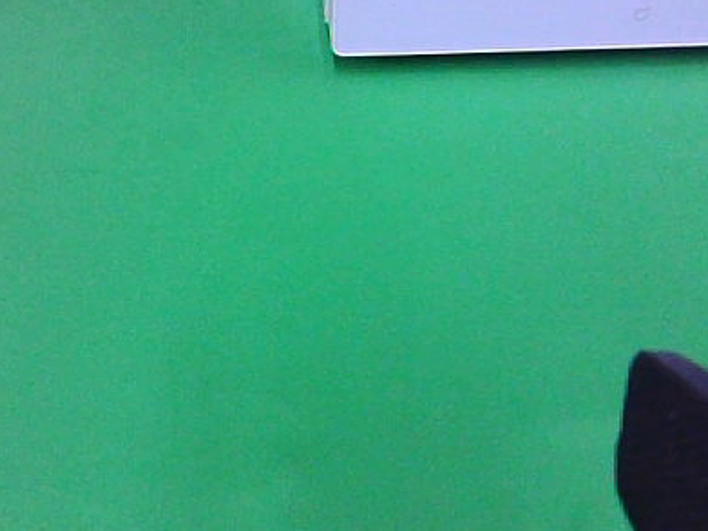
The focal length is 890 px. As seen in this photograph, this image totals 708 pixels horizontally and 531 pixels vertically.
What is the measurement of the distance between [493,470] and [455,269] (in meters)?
0.107

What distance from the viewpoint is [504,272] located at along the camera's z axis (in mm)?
461

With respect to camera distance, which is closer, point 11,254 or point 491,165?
point 11,254

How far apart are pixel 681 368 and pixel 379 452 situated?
11.42 inches

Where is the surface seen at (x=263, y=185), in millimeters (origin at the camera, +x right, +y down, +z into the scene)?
(-50, -44, 491)

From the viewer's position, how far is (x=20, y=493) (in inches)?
14.91

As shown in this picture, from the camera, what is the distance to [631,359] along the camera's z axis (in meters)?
0.433

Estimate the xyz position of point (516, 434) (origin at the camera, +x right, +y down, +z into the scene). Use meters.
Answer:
(0.070, 0.073, 0.407)

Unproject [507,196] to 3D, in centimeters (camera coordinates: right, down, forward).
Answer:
(8.3, -3.8, 49.2)

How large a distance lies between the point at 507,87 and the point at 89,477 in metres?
0.328

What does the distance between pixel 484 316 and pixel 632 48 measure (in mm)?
219

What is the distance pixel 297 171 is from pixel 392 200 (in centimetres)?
5.6

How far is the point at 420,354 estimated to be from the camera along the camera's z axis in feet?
1.409

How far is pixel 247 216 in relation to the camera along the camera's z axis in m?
0.477

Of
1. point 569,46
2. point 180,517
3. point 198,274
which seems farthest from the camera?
point 569,46

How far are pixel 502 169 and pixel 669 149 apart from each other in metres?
0.095

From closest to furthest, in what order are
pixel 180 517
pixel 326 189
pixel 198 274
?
pixel 180 517 → pixel 198 274 → pixel 326 189

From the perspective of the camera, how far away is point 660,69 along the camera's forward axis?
0.557 m

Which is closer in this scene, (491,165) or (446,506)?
(446,506)

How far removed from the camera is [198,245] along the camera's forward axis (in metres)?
0.464

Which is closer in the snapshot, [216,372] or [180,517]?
[180,517]

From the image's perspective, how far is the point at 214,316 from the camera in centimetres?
43.8

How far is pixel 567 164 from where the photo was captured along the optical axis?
1.667 feet
